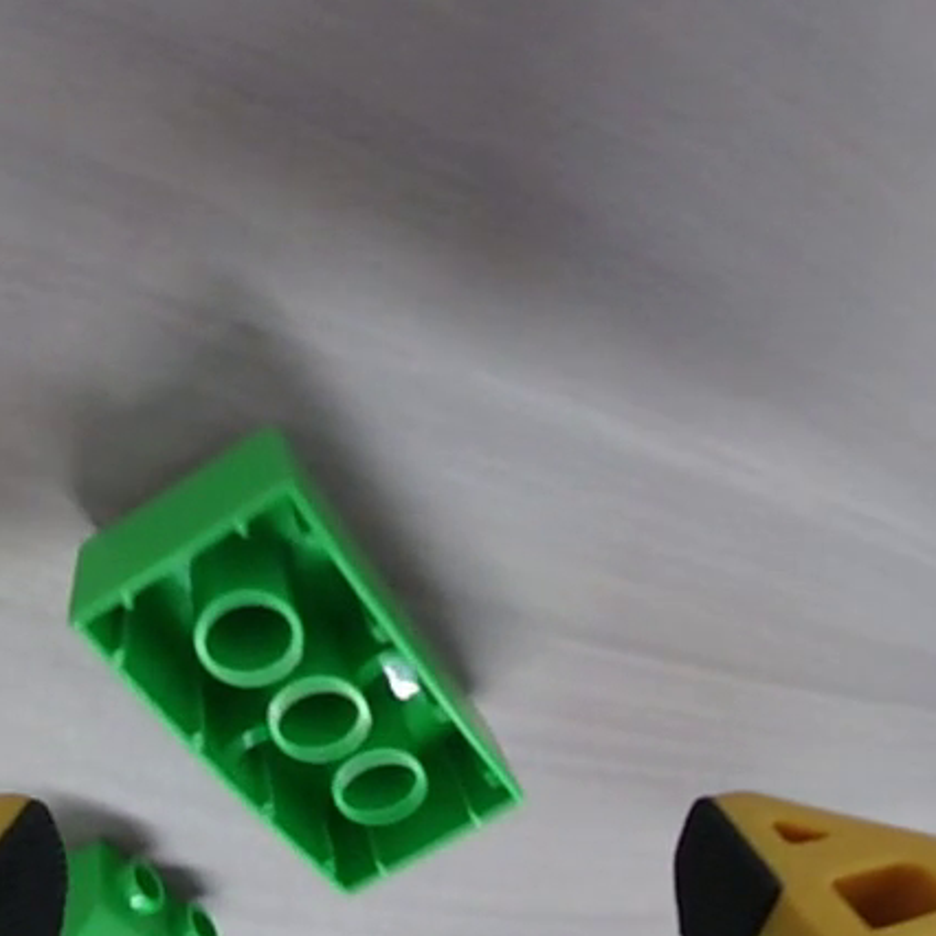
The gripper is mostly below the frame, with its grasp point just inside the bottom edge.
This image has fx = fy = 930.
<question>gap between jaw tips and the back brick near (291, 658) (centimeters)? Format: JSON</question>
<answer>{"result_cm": 2.8}</answer>
